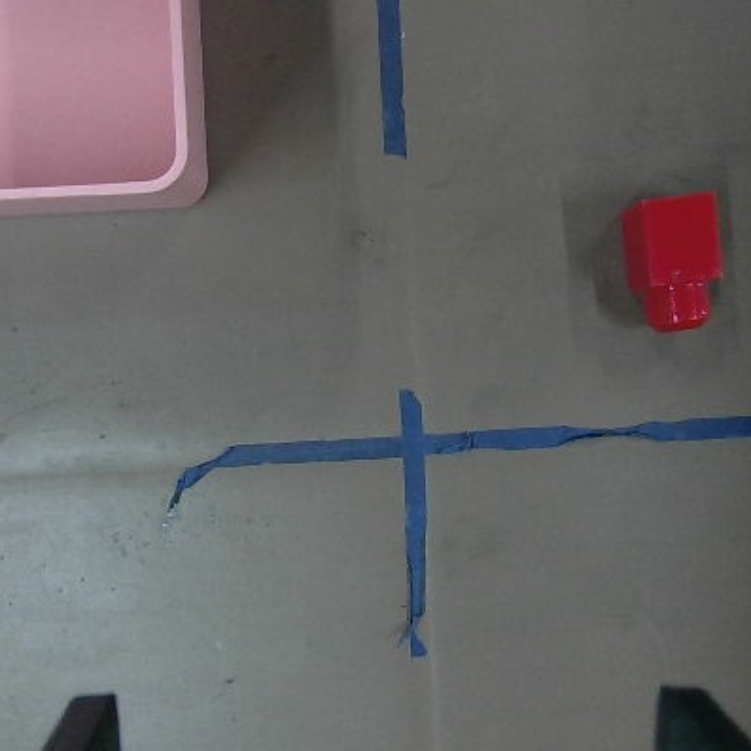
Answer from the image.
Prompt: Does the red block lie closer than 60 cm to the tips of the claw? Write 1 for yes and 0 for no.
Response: 1

